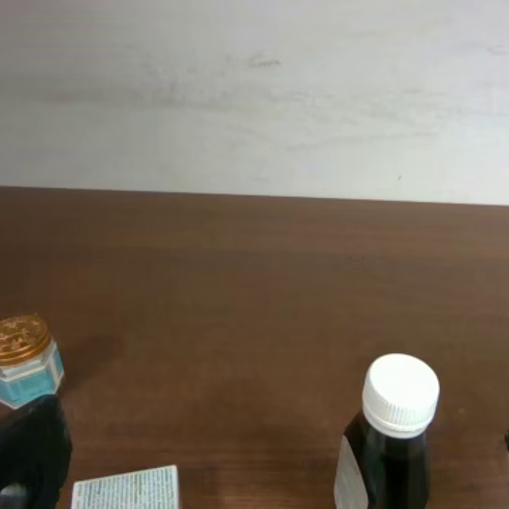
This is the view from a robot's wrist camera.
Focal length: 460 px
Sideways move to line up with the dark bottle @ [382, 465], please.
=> It's 0.038 m to the right.
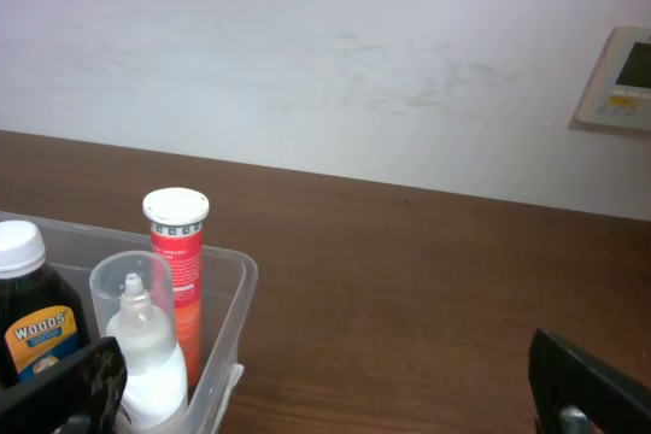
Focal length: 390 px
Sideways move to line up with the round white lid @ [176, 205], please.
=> It's 0.074 m to the left.
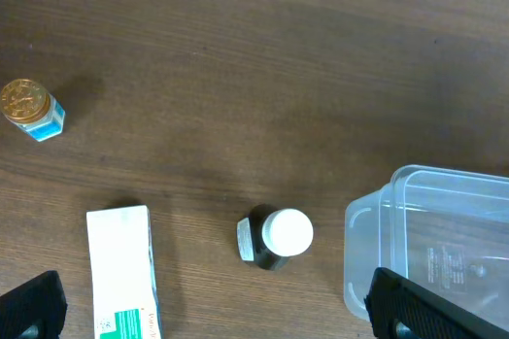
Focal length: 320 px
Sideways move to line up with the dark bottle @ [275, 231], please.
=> It's 0.036 m to the right.
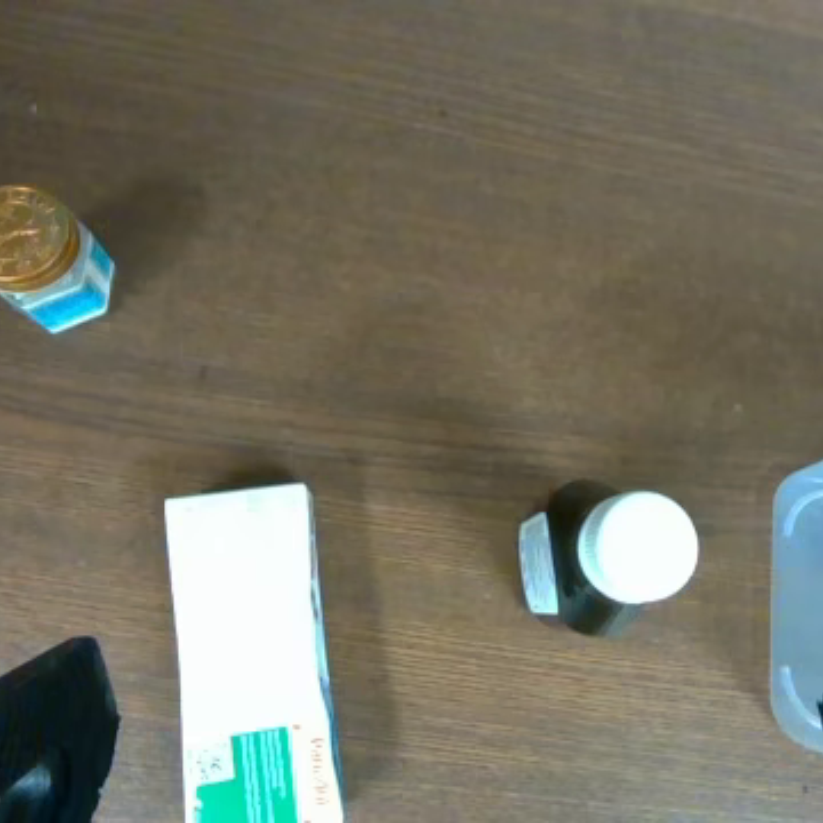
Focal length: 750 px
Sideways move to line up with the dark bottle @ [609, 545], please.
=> It's 0.036 m to the right.
